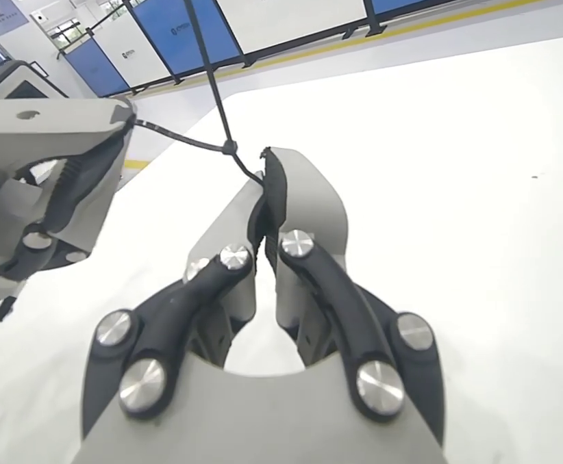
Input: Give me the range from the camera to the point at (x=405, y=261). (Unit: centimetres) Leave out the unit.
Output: 23.3
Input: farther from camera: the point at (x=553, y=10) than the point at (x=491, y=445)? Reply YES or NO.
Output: YES.
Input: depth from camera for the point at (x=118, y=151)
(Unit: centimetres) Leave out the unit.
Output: 9.7
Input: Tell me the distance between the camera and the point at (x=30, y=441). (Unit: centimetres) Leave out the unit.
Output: 26.8
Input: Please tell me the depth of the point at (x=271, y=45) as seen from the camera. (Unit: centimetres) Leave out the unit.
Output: 261.0
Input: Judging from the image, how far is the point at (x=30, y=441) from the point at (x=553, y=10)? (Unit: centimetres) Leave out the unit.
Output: 223.4
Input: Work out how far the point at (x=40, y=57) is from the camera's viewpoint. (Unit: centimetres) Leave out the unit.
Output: 410.9
